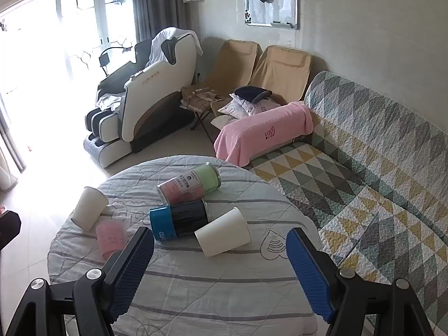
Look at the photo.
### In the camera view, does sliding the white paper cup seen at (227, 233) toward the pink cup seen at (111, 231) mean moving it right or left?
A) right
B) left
B

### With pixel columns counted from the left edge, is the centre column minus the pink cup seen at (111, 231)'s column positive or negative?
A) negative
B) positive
B

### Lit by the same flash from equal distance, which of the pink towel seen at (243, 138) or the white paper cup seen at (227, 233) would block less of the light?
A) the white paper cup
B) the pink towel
A

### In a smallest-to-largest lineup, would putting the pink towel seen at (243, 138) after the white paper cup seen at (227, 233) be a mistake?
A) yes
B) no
B

